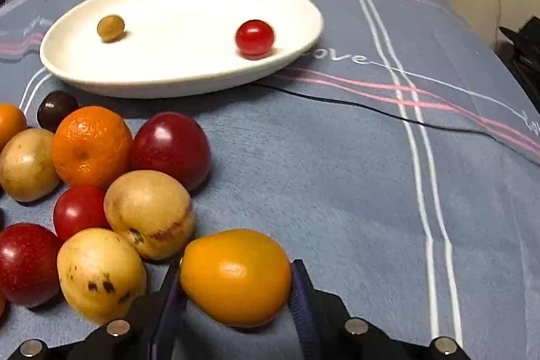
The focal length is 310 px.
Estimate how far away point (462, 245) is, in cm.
14.1
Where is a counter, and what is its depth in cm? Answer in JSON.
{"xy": [343, 175], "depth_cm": 16.8}
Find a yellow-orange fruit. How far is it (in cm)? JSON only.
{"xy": [236, 276], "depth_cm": 9.7}
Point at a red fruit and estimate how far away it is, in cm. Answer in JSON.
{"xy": [254, 38], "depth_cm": 21.6}
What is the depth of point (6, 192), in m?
0.144
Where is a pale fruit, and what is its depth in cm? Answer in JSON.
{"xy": [100, 275], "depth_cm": 9.8}
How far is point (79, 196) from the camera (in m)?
0.127
